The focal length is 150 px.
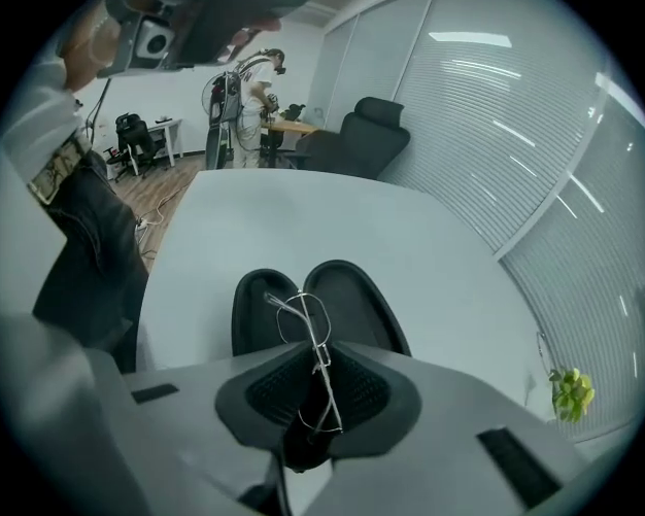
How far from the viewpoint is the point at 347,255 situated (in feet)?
0.756

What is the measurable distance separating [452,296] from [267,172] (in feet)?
1.615

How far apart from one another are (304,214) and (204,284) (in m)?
0.191

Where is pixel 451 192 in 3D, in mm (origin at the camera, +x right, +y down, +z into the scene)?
(623, -325, 591)

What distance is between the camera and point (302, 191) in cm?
32.9

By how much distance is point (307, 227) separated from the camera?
25.2 centimetres

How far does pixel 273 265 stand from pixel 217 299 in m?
0.075

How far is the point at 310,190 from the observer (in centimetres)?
34.2

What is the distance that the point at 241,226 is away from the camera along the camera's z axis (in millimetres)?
218

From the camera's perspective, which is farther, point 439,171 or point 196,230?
point 439,171

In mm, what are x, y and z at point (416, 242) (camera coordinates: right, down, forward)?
(209, -35, 312)

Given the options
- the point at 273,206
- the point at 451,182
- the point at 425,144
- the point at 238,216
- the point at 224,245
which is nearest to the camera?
the point at 224,245

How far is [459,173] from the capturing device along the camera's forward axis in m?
0.536

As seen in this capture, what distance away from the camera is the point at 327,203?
0.319 meters

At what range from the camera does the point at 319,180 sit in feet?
1.280

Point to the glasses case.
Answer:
(351, 293)

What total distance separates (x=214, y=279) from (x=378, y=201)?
41.1 cm

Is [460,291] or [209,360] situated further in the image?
[460,291]
